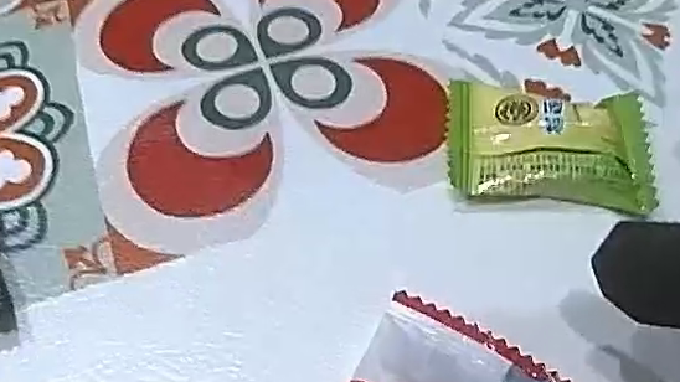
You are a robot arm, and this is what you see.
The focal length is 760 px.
Which side edge, left or right, could the light green candy packet at 552,153 reach only after the longer sideways trip?

left

Would the light green candy packet at 552,153 mostly fit inside a crop of the image's right half?

yes

